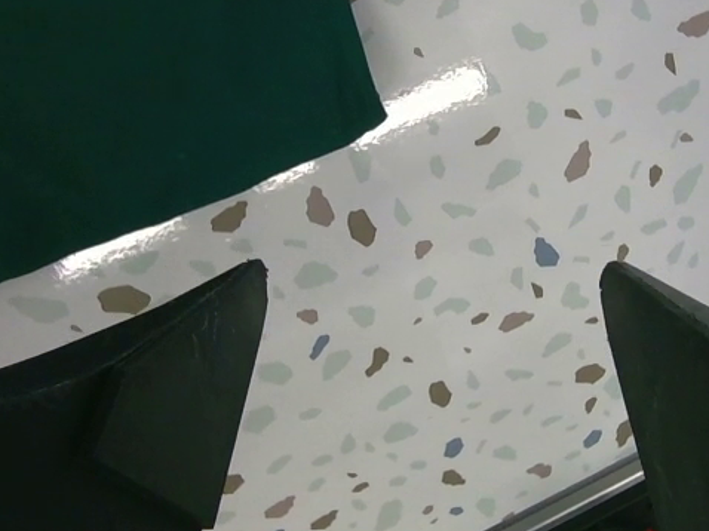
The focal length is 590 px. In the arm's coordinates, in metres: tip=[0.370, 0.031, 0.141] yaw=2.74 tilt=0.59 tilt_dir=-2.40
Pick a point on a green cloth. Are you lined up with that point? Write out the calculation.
Green cloth: at (157, 55)
Going straight down, the gripper lands at: (362, 151)
Gap right in the picture ~ -0.079 m
Gap up in the picture ~ 0.046 m
Picture right, in the arm's axes = (cos(yaw), sin(yaw)) = (cos(2.74), sin(2.74)) = (-0.920, 0.391)
Picture up, in the arm's axes = (-sin(yaw), cos(yaw)) = (-0.391, -0.920)
Move = gap right * picture right + gap up * picture up = -0.079 * (-0.920, 0.391) + 0.046 * (-0.391, -0.920) = (0.055, -0.073) m
New position = tip + move = (0.370, 0.031) + (0.055, -0.073) = (0.425, -0.042) m
Length of the move = sqrt(0.055**2 + (-0.073)**2) = 0.091 m
Lined up (within 0.02 m)? 0.091 >= 0.02, so no
